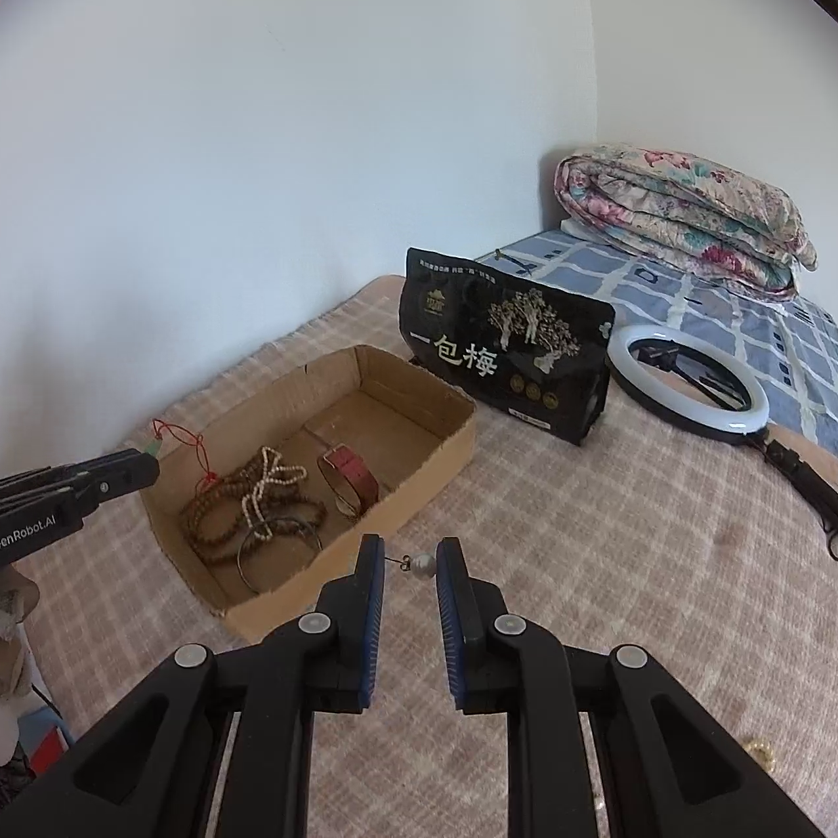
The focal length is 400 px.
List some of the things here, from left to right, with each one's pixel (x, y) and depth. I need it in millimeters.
1. red leather bracelet: [356, 489]; 291 mm
2. cardboard box: [413, 430]; 395 mm
3. black snack bag: [535, 353]; 358 mm
4. white ring light: [716, 422]; 347 mm

